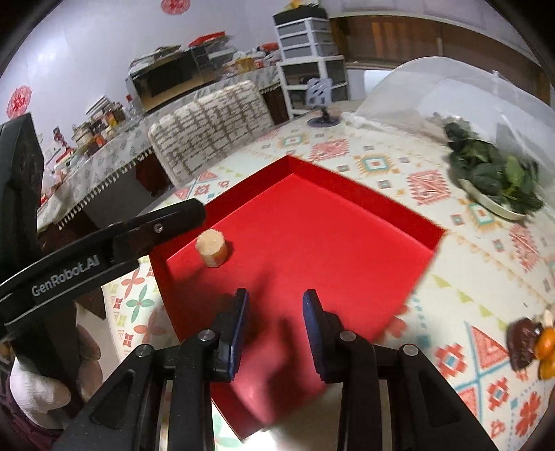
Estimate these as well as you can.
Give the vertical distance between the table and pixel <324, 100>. 6.0 cm
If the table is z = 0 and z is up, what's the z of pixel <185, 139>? 2.8 cm
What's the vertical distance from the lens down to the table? 17.5 cm
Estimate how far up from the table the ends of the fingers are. 5.6 cm
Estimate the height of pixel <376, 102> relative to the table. 5.3 cm
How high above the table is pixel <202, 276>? 0.0 cm
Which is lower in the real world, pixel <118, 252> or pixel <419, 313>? Pixel <419, 313>
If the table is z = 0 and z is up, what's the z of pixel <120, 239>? 14.1 cm
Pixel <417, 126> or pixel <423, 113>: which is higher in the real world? Pixel <423, 113>
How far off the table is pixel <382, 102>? 5.5 cm
